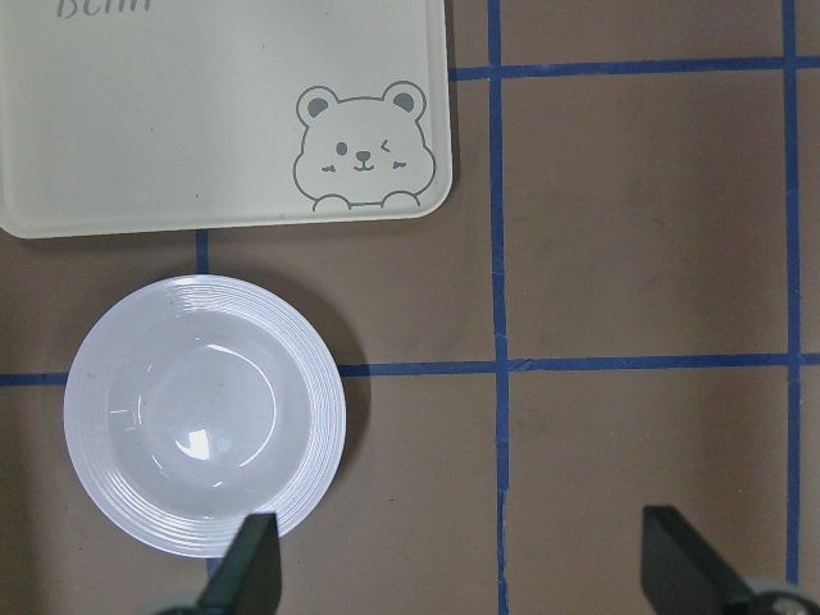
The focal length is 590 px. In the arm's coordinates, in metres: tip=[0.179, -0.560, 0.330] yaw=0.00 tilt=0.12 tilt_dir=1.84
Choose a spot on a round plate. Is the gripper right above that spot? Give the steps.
Round plate: at (203, 417)
Where the gripper would land: (443, 389)
Offset right in the image ≈ -0.197 m
Offset up in the image ≈ -0.018 m
Image right, in the arm's axes = (cos(yaw), sin(yaw)) = (cos(0.00), sin(0.00)) = (1.000, 0.000)
Image up, in the arm's axes = (-sin(yaw), cos(yaw)) = (0.000, 1.000)
Move = offset right × image right + offset up × image up = -0.197 × (1.000, 0.000) + (-0.018) × (0.000, 1.000) = (-0.197, -0.018) m
New position = tip + move = (0.179, -0.560) + (-0.197, -0.018) = (-0.018, -0.578) m
Distance to move = √((-0.197)² + (-0.018)²) = 0.198 m
Lined up (within 0.02 m)? 0.198 ≥ 0.02, so no
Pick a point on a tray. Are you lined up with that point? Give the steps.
Tray: at (155, 114)
Where the gripper would land: (443, 389)
Offset right in the image ≈ -0.228 m
Offset up in the image ≈ 0.228 m
Image right, in the arm's axes = (cos(yaw), sin(yaw)) = (cos(0.00), sin(0.00)) = (1.000, 0.000)
Image up, in the arm's axes = (-sin(yaw), cos(yaw)) = (0.000, 1.000)
Move = offset right × image right + offset up × image up = -0.228 × (1.000, 0.000) + 0.228 × (0.000, 1.000) = (-0.228, 0.228) m
New position = tip + move = (0.179, -0.560) + (-0.228, 0.228) = (-0.049, -0.332) m
Distance to move = √((-0.228)² + 0.228²) = 0.322 m
Lined up (within 0.02 m)? 0.322 ≥ 0.02, so no
